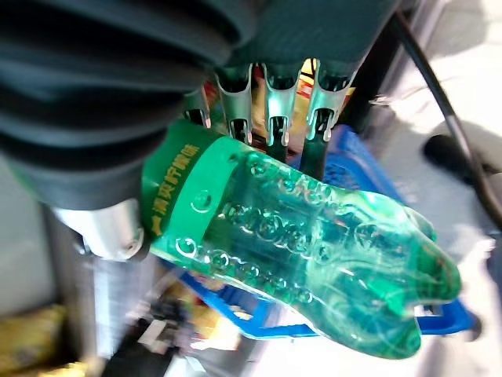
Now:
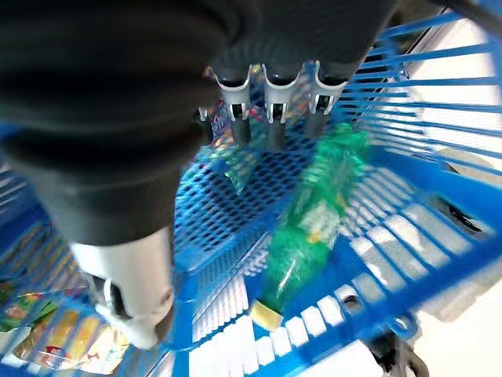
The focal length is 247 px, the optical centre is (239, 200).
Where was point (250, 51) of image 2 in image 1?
on the gripper
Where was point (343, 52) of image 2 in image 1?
on the gripper
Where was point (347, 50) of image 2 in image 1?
on the gripper
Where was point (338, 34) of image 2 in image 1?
on the gripper
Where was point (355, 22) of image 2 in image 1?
on the gripper
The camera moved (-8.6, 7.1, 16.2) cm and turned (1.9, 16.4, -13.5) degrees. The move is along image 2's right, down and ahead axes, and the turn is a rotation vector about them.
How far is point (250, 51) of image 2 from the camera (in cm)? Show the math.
Match in image 1: it moves with the camera, so can't triangulate
Depth ≈ 7.4 cm
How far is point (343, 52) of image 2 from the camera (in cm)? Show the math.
Match in image 1: it moves with the camera, so can't triangulate
Depth ≈ 7.9 cm
